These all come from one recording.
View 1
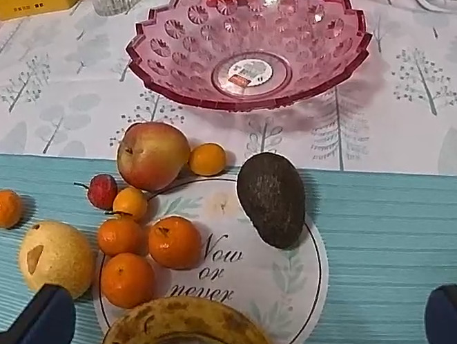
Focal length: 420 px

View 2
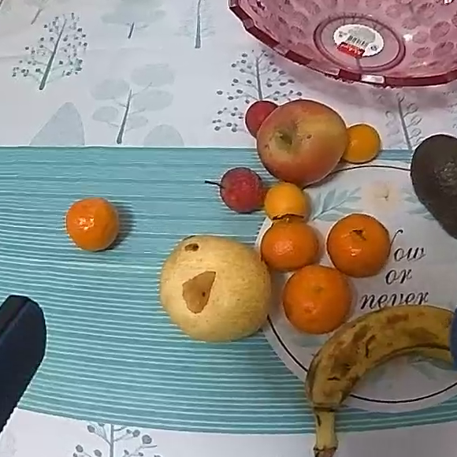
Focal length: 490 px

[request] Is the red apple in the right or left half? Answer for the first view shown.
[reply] Left.
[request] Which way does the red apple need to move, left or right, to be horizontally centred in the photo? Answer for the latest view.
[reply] Left.
